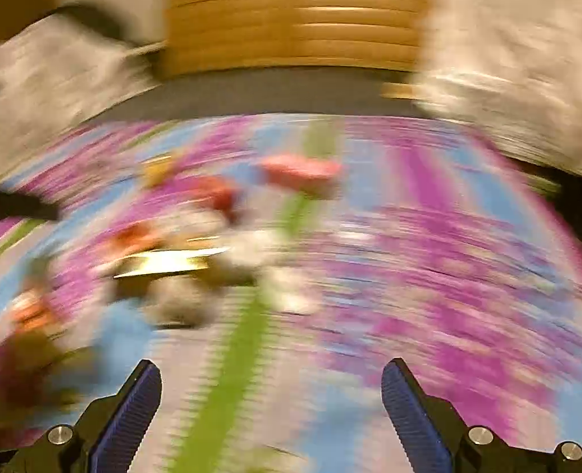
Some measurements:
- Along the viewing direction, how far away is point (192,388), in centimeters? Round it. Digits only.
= 26
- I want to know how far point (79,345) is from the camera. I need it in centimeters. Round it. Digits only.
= 29
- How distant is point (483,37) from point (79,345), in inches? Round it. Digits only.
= 61
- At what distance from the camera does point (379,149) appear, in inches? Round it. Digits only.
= 28
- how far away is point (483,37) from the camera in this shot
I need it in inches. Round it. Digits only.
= 43
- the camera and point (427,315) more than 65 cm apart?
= no
